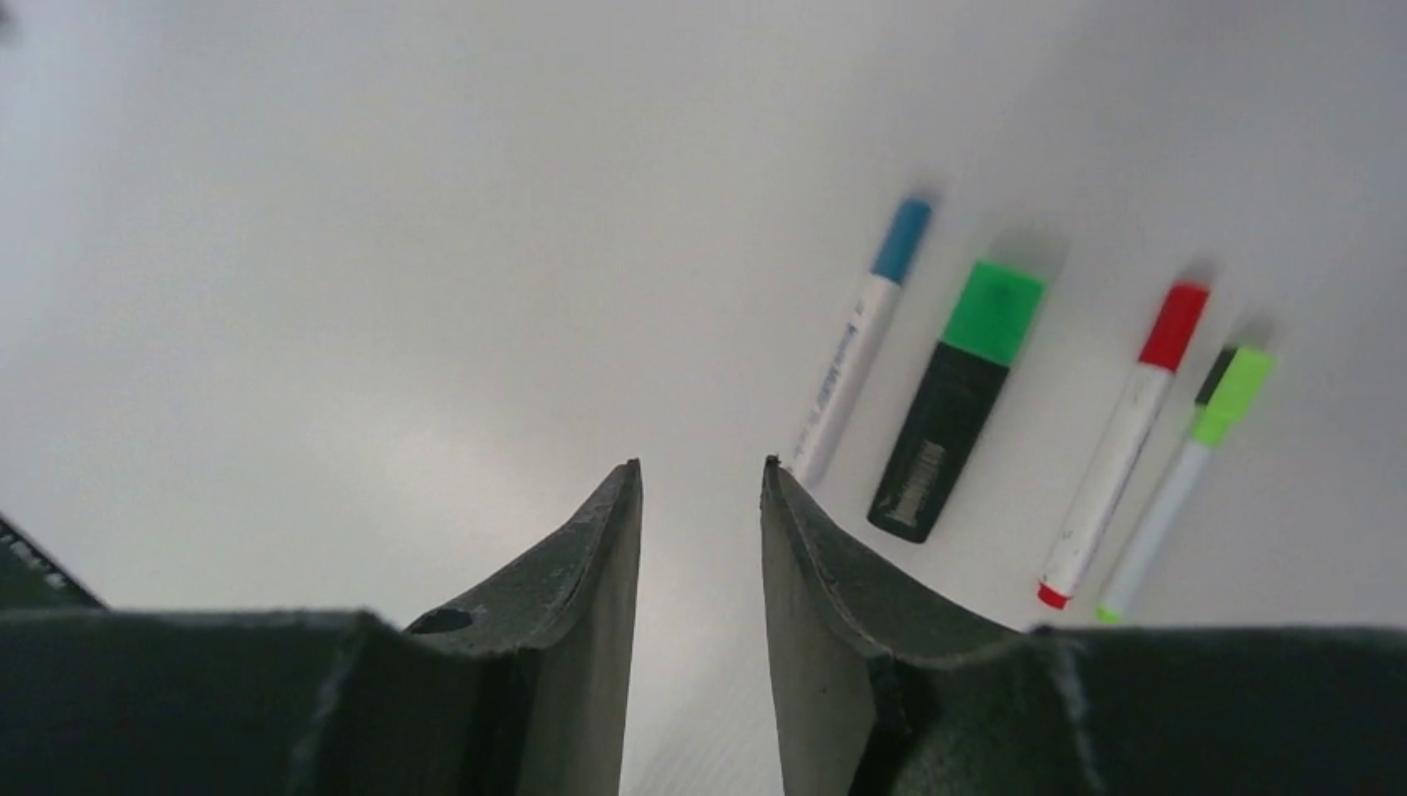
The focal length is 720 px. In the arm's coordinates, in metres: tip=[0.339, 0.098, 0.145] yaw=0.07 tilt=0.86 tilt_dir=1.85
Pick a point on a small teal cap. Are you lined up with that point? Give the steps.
Small teal cap: at (911, 216)
Going straight down, the gripper lands at: (787, 421)
Error right in the picture ≈ 0.046 m
Error up in the picture ≈ 0.076 m
Picture right, in the arm's axes = (cos(yaw), sin(yaw)) = (cos(0.07), sin(0.07)) = (0.998, 0.070)
Picture up, in the arm's axes = (-sin(yaw), cos(yaw)) = (-0.070, 0.998)
Move = error right * picture right + error up * picture up = 0.046 * (0.998, 0.070) + 0.076 * (-0.070, 0.998) = (0.041, 0.079) m
Target = tip + move = (0.339, 0.098) + (0.041, 0.079) = (0.380, 0.177) m
Distance to move = sqrt(0.041^2 + 0.079^2) = 0.089 m
Lined up (within 0.02 m)? 0.089 >= 0.02, so no
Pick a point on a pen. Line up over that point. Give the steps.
Pen: at (1150, 380)
Going straight down, the gripper lands at: (787, 421)
Error right in the picture ≈ 0.128 m
Error up in the picture ≈ 0.017 m
Picture right, in the arm's axes = (cos(yaw), sin(yaw)) = (cos(0.07), sin(0.07)) = (0.998, 0.070)
Picture up, in the arm's axes = (-sin(yaw), cos(yaw)) = (-0.070, 0.998)
Move = error right * picture right + error up * picture up = 0.128 * (0.998, 0.070) + 0.017 * (-0.070, 0.998) = (0.127, 0.026) m
Target = tip + move = (0.339, 0.098) + (0.127, 0.026) = (0.466, 0.124) m
Distance to move = sqrt(0.127^2 + 0.026^2) = 0.130 m
Already lined up (within 0.02 m)? 0.130 >= 0.02, so no
